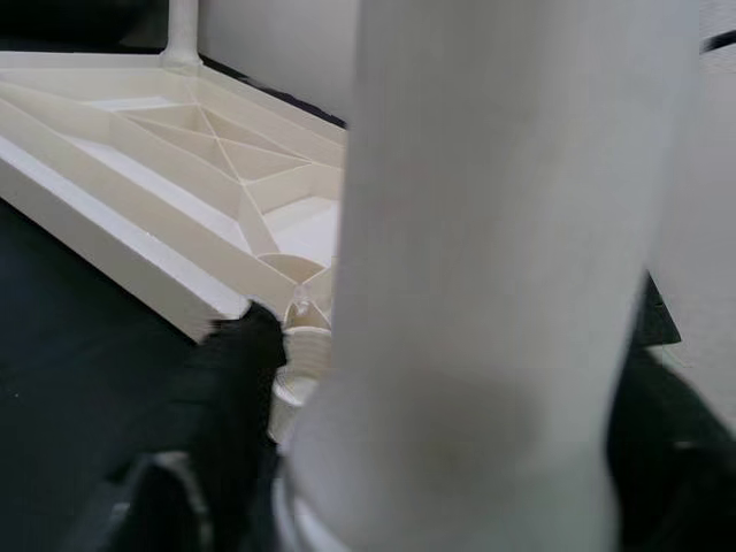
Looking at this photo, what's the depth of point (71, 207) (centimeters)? 27.1 centimeters from the camera.
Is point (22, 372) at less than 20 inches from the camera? Yes.
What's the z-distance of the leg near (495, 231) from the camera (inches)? 2.3 inches from the camera.
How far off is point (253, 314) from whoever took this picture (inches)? Around 3.8 inches.
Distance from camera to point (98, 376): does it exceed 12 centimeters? Yes.
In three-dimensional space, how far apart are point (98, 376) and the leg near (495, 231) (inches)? Looks like 9.0 inches.
